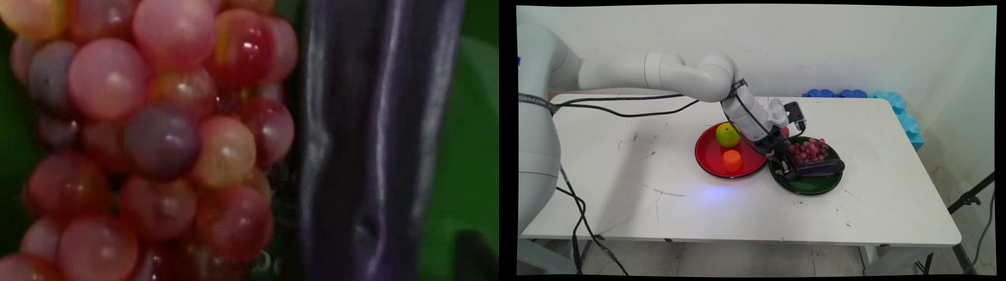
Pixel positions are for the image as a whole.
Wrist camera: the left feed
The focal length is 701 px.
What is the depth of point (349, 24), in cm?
19.8
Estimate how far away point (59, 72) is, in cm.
18.3
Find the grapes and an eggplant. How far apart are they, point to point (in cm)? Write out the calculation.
Grapes: pixel (141, 142), depth ~ 17.1 cm
Eggplant: pixel (379, 133), depth ~ 18.9 cm
Gap across the image ~ 6.1 cm
Depth gap = 18.9 - 17.1 = 1.8 cm
Distance = sqrt(gap across the image**2 + depth gap**2) = sqrt(6.1**2 + 1.8**2) = 6.4 cm
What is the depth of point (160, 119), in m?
0.171
